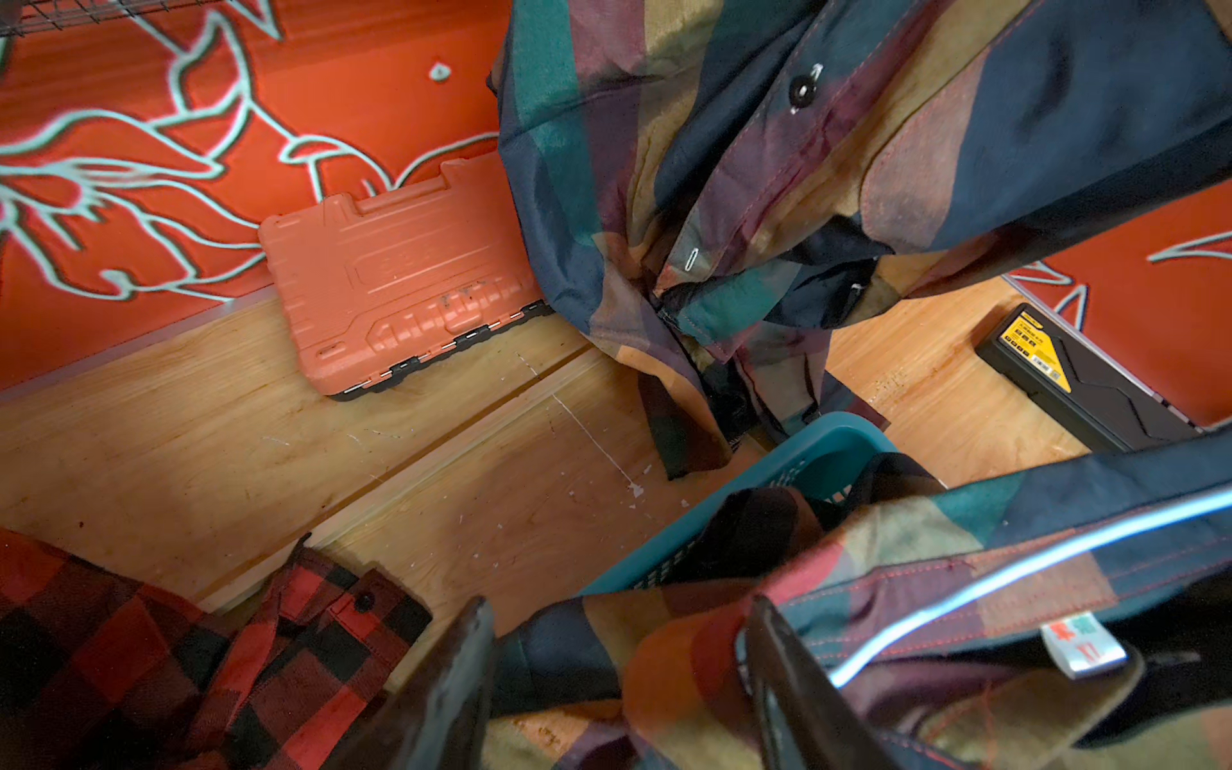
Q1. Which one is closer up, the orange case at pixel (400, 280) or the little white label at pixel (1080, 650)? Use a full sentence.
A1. Of the orange case at pixel (400, 280) and the little white label at pixel (1080, 650), the lower depth value goes to the little white label.

